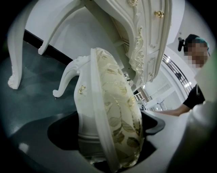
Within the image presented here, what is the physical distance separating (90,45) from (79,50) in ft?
0.387

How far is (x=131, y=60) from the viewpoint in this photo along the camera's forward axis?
221 mm

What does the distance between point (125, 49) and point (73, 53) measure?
52.7cm

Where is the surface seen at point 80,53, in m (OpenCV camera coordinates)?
(-0.310, -0.345, 0.430)

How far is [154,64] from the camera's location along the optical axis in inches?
11.16

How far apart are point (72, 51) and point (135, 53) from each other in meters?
0.559

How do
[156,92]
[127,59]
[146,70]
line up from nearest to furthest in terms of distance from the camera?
[146,70]
[127,59]
[156,92]

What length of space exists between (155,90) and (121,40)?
455.2cm

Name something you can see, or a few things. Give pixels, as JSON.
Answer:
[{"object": "stool", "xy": [112, 125]}, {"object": "white table leg", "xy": [17, 50]}]

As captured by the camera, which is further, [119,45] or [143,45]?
[119,45]

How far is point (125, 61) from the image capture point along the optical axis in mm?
596

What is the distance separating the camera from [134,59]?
0.684ft

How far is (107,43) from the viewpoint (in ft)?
1.376

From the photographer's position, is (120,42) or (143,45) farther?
(120,42)

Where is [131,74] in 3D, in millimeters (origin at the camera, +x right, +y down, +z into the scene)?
(302, -182, 699)

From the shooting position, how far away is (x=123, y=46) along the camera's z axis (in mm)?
414

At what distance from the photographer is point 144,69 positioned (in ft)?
0.967

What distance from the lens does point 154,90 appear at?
11.084 feet
